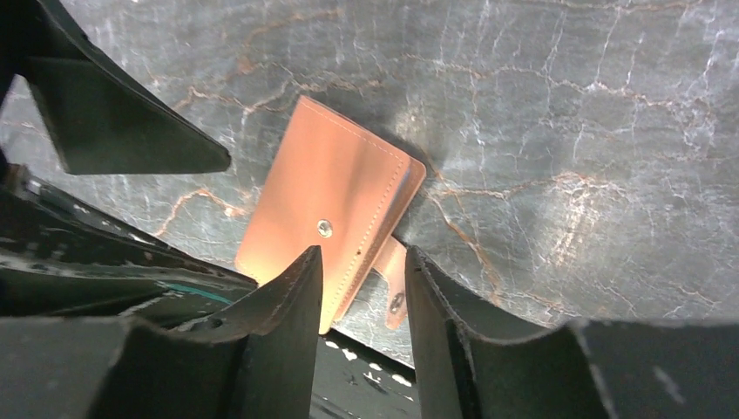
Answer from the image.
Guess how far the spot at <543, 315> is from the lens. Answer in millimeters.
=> The depth is 178mm.
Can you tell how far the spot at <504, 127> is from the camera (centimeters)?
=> Somewhere near 17.4cm.
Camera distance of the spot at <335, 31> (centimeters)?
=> Roughly 20.1cm from the viewpoint.
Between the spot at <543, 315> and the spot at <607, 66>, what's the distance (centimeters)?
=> Looks like 11.3cm.
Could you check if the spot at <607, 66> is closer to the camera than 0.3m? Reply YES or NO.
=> YES.
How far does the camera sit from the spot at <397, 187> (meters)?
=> 0.172m.
